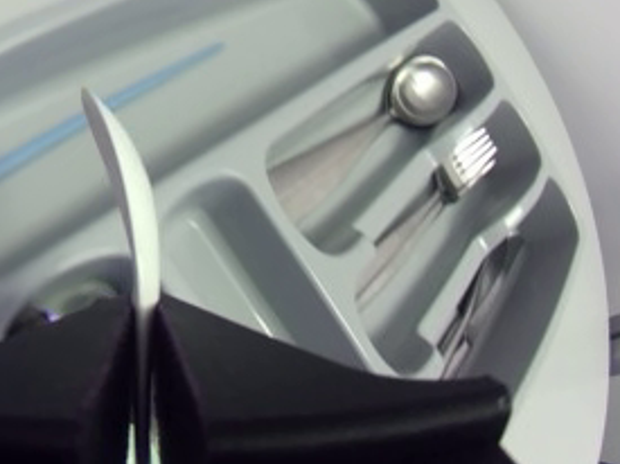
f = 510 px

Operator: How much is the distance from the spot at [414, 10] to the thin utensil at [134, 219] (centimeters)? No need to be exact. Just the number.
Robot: 31
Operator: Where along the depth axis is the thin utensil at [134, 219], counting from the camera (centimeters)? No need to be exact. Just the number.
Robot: 10
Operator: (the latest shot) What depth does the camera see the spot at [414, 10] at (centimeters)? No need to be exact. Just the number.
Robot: 34
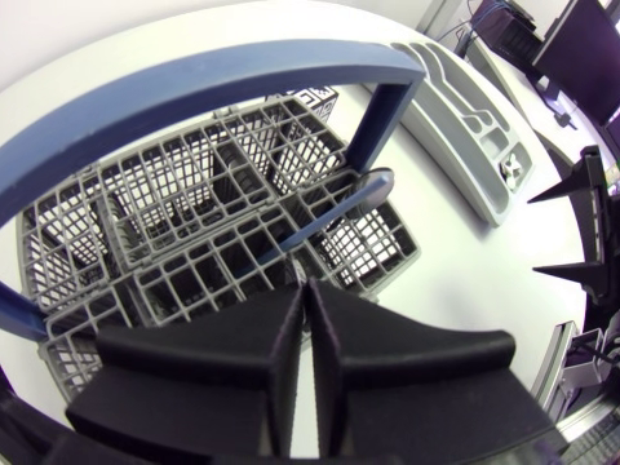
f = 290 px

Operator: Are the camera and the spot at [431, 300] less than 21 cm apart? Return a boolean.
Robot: False
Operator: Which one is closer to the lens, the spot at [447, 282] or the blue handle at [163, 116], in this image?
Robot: blue handle at [163, 116]
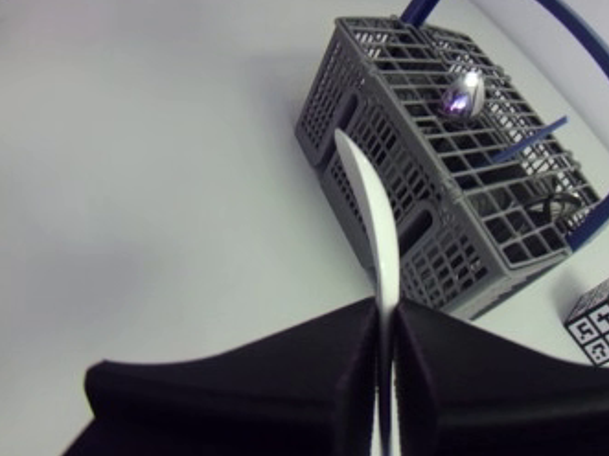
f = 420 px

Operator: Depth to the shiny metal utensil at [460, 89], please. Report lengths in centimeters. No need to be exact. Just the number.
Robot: 23
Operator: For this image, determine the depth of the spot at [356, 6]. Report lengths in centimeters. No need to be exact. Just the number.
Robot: 56
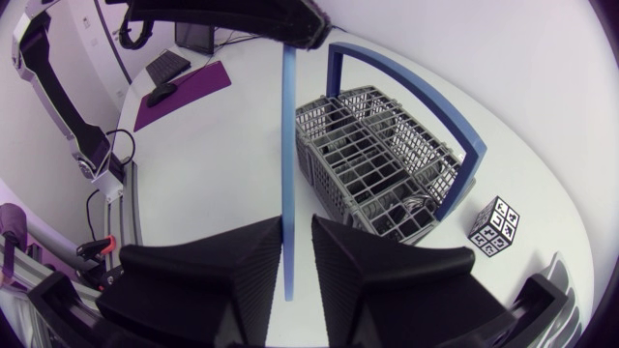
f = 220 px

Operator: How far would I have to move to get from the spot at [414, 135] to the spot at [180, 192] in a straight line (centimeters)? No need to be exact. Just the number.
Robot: 41
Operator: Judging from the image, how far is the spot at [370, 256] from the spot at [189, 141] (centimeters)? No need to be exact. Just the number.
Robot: 51
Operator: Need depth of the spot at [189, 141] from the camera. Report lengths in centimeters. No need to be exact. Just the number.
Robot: 47
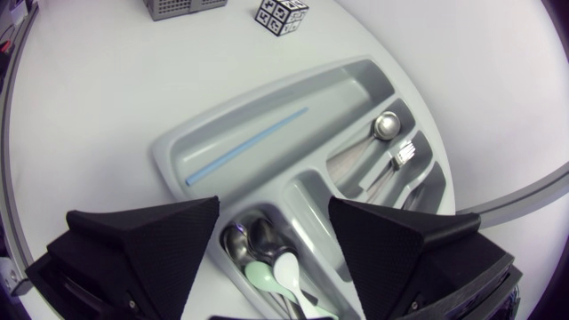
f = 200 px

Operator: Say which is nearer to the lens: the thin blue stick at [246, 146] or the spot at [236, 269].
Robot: spot at [236, 269]
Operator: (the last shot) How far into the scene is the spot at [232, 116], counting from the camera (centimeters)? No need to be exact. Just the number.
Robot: 19
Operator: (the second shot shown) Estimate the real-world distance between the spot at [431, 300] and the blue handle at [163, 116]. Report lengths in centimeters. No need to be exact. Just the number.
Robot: 32
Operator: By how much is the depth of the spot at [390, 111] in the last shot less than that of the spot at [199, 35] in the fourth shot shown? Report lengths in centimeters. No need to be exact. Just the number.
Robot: 49
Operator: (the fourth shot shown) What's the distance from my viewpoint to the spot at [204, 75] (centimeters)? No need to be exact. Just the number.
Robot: 68
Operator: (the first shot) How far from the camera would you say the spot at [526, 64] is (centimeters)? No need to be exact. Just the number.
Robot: 56
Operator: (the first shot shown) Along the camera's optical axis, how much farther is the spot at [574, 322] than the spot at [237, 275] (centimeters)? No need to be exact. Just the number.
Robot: 22
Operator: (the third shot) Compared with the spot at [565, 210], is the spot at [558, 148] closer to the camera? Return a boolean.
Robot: False
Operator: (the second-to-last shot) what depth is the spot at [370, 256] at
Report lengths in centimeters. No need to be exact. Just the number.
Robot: 5
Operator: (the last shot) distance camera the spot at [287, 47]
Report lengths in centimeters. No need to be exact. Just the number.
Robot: 31
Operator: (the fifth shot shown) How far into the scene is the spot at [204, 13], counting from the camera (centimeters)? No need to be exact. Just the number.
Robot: 28
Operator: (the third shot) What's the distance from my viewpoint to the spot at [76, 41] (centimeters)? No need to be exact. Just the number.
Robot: 36
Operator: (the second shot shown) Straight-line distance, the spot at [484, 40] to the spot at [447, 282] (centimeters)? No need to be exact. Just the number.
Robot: 117
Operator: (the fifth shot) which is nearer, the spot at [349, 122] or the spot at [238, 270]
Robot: spot at [238, 270]
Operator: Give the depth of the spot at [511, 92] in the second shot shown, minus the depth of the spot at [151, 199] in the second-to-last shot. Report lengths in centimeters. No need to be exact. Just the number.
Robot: 35
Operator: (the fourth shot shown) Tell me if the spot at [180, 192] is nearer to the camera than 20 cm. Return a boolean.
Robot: False
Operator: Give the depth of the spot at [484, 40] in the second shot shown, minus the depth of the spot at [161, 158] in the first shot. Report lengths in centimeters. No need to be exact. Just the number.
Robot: 65
